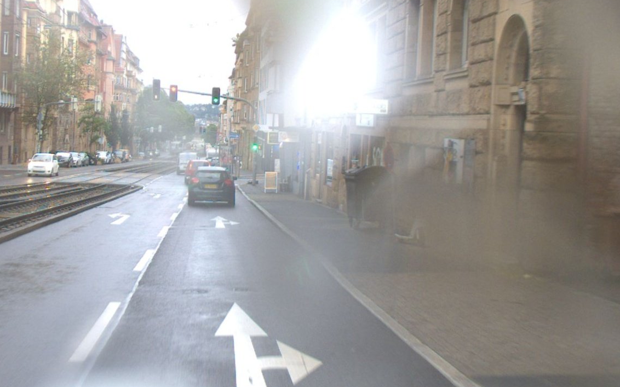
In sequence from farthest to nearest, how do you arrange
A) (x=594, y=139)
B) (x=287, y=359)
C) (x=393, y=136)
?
(x=393, y=136) → (x=594, y=139) → (x=287, y=359)

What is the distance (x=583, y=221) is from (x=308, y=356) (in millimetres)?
6557

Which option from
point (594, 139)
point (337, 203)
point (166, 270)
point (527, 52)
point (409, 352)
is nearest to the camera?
point (409, 352)

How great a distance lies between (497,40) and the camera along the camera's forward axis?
47.1ft

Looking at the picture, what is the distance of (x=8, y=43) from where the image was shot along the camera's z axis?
74633 mm

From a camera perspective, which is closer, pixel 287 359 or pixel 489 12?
pixel 287 359

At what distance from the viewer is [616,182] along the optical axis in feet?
41.0

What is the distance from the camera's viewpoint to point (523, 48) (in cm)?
1412

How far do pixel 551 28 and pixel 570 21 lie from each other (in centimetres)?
29

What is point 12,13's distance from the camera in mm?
74367

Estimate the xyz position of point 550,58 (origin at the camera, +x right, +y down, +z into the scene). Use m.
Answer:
(3.25, -1.76, 12.27)

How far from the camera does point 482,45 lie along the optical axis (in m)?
15.1

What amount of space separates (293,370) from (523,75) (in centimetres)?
875

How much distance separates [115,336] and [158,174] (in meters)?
59.5

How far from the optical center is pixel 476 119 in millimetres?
15257

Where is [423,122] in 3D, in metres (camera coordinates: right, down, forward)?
(2.41, -1.44, 19.13)

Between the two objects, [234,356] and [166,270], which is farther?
[166,270]

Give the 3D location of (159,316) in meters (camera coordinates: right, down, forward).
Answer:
(-1.49, 1.16, 8.73)

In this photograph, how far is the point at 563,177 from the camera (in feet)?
40.5

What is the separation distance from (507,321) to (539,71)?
476 cm

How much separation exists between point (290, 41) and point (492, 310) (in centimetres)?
3978

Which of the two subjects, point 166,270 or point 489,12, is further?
point 489,12

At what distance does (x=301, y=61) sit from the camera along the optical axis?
153ft
